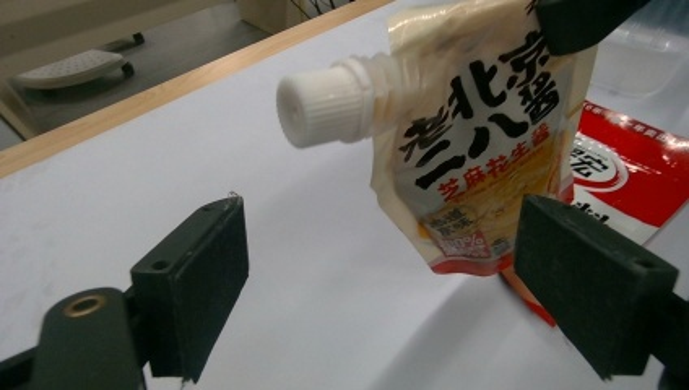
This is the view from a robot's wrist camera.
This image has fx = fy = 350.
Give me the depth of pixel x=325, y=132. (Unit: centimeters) Somewhere near 9 centimeters.
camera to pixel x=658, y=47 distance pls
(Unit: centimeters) It's about 41 centimeters away.
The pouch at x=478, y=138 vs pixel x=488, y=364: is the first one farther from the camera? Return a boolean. False
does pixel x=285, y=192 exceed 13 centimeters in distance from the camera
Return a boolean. True
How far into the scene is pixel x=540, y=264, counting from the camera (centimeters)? The depth is 9 centimeters.
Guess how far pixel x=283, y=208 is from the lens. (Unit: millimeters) Estimated at 284 millimeters.
